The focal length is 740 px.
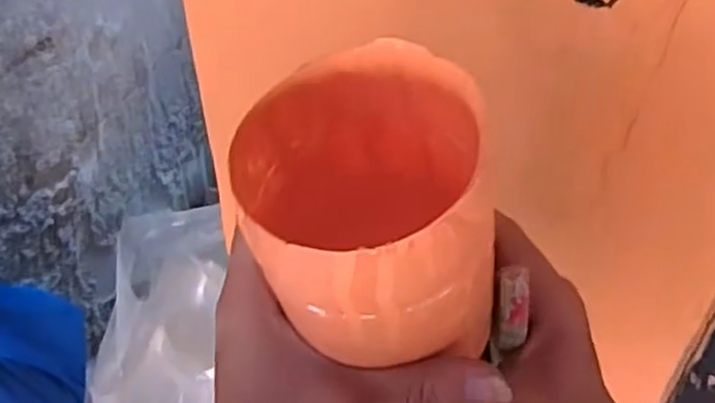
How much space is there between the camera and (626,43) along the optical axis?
1.388 ft

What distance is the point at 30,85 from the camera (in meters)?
1.123

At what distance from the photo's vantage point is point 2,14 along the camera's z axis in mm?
1039

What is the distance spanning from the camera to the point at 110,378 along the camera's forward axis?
1037 mm

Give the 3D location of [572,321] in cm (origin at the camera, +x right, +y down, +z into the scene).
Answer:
(9.7, 5.4, 33.5)

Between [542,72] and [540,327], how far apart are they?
0.197 meters

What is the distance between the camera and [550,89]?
0.469m

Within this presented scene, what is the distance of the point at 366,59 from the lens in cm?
26.1

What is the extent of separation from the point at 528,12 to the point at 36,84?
918 millimetres

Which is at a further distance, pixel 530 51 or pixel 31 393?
pixel 31 393

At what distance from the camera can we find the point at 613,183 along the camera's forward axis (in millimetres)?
494

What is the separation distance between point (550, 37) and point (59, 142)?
38.62 inches

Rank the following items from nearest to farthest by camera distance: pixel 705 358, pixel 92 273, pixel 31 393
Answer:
pixel 705 358 < pixel 31 393 < pixel 92 273

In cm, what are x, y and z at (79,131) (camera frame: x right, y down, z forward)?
(-47.3, -11.8, 125.8)

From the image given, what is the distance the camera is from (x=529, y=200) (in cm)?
53.1

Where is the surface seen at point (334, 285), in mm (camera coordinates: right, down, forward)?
(-7, 26, 227)

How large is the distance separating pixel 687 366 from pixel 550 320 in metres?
0.320

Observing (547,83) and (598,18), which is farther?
(547,83)

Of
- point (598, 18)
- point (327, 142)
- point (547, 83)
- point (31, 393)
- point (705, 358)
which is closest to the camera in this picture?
point (327, 142)

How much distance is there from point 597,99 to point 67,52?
96.0cm

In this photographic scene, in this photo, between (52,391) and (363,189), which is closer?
(363,189)

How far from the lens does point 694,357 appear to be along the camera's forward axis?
22.53 inches

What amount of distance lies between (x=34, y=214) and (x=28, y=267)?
3.49 inches
